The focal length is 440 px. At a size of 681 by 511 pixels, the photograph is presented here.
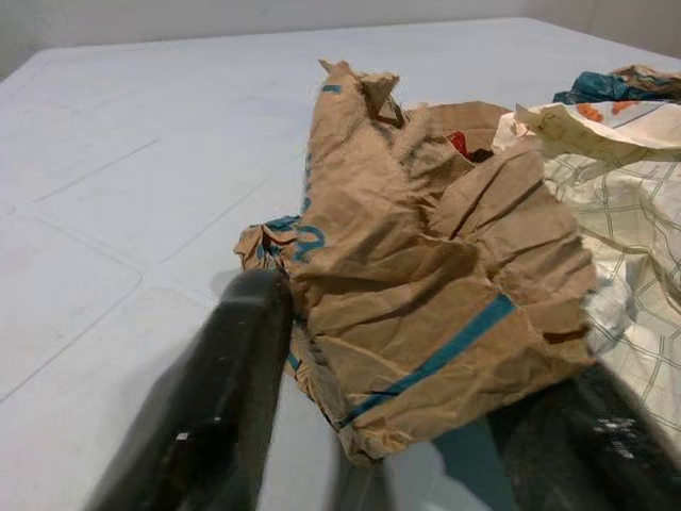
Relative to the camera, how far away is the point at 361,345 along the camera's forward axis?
0.271 feet

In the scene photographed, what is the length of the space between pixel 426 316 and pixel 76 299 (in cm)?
16.6

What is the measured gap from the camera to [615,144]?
138 mm

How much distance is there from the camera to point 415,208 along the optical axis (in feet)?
0.255

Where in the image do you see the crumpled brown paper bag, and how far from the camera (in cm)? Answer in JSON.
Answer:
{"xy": [426, 289], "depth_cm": 7.7}

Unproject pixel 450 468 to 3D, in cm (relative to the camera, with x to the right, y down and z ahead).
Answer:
(3.0, 5.9, 12.2)

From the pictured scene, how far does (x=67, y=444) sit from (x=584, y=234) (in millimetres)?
174

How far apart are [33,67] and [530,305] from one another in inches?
24.79

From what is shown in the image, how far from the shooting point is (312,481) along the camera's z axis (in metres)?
0.119

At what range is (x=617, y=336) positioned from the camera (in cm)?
12.2

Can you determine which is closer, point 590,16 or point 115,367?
point 115,367

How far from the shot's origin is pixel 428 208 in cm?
9.1

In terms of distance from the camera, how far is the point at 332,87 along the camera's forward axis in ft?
0.325

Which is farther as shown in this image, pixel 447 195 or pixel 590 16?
pixel 590 16

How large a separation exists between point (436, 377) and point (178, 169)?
250mm

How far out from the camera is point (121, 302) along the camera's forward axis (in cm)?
18.0

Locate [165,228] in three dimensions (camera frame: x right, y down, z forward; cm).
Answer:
(-9.3, -1.7, 22.4)

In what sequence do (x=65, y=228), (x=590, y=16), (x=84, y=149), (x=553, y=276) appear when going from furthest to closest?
(x=590, y=16), (x=84, y=149), (x=65, y=228), (x=553, y=276)
